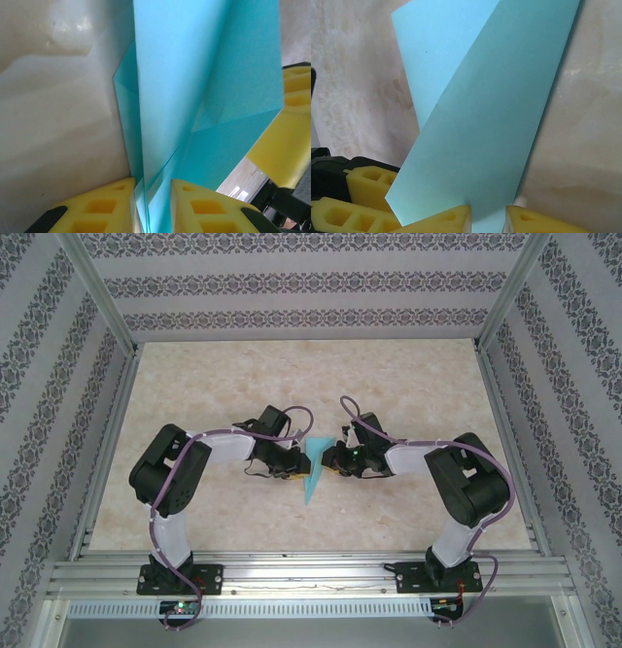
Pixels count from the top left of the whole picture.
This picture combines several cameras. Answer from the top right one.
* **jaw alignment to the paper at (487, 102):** left: 1 mm / up: 47 mm
